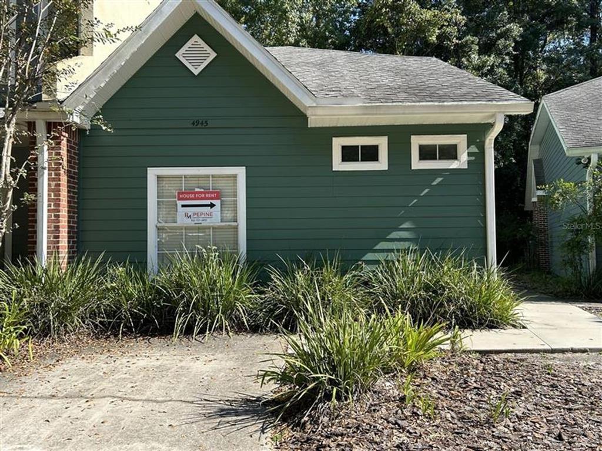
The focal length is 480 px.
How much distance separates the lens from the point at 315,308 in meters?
6.02

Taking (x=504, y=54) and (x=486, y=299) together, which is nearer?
(x=486, y=299)

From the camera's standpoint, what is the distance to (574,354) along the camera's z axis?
208 inches

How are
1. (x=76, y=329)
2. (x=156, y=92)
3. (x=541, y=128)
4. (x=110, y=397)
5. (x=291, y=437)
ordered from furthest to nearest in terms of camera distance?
(x=541, y=128) → (x=156, y=92) → (x=76, y=329) → (x=110, y=397) → (x=291, y=437)

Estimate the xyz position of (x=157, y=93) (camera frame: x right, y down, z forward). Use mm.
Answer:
(-2290, -2112, 7680)

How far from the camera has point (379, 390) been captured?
3.81m

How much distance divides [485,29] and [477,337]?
767 inches

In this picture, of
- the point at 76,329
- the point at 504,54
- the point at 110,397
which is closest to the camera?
the point at 110,397

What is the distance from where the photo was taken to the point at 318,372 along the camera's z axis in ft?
12.2

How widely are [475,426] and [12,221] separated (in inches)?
358

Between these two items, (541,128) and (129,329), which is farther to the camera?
(541,128)

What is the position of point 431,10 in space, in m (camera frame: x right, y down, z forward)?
(5.44, -9.00, 20.14)

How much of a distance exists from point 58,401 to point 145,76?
17.4 ft

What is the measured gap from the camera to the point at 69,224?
7328 mm

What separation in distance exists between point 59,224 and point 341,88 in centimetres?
479

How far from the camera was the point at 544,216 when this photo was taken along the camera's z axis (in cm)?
1659

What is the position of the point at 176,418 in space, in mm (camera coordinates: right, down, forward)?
(-953, 1477, 3676)

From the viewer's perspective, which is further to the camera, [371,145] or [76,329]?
[371,145]

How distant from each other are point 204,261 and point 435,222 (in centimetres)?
370

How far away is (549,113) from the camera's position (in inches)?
544

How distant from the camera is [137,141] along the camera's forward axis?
25.3ft

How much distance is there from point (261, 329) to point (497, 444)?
145 inches

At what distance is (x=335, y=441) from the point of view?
10.4 ft
